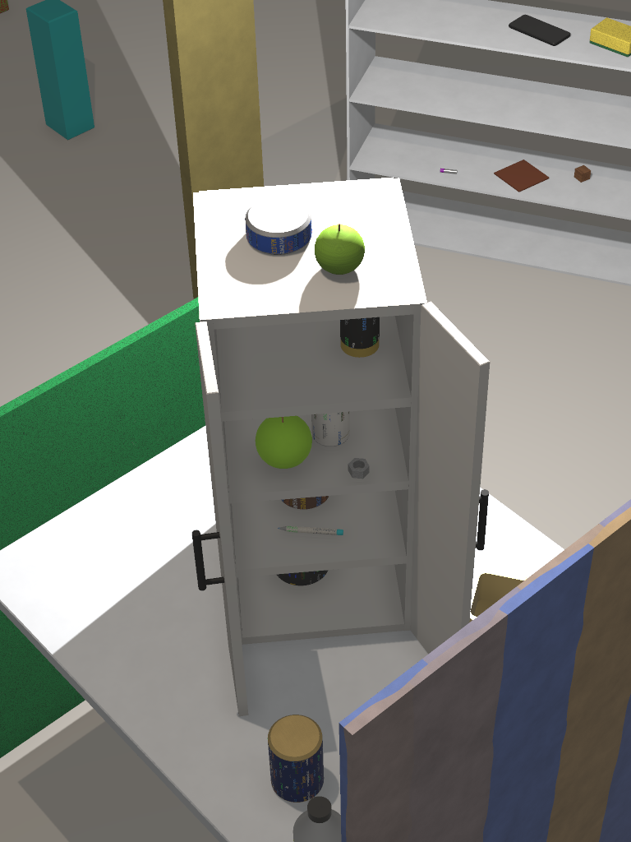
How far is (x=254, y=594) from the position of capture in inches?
90.84

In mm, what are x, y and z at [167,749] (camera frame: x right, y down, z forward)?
(-211, 468, 2128)

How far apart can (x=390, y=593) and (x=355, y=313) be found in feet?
2.05

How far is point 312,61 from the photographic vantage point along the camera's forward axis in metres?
4.76

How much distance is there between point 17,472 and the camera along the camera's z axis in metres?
2.53

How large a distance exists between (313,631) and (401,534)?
0.693ft

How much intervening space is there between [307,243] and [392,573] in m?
0.64

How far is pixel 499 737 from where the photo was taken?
1760mm

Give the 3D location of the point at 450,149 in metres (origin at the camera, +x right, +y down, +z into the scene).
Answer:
(0.363, -0.730, 4.013)

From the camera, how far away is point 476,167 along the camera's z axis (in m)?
3.95

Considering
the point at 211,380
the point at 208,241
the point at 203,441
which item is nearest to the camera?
the point at 211,380

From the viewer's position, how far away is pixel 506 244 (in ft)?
13.28

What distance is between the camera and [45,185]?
4.31 meters

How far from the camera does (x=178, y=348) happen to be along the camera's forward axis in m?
2.64

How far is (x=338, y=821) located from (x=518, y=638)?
0.40 meters

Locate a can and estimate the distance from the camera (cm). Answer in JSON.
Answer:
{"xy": [278, 225], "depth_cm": 188.6}

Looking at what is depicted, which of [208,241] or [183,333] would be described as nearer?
[208,241]

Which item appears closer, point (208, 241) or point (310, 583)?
point (208, 241)
